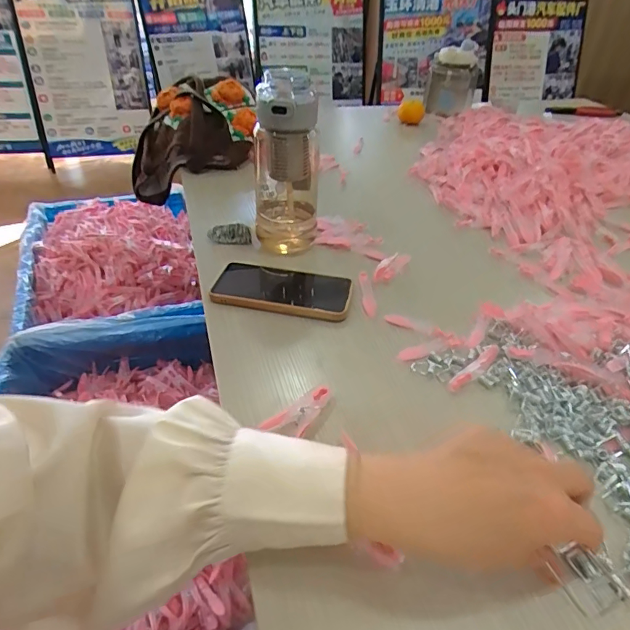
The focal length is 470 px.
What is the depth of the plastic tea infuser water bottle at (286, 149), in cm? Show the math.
Opposite edges: (286, 68), (286, 255)
True span ≈ 22.9 cm
Span in the image = 255 - 68 = 187 px
Depth = focal length * true span / span in the image = 470 * 22.9 / 187 = 57.6 cm
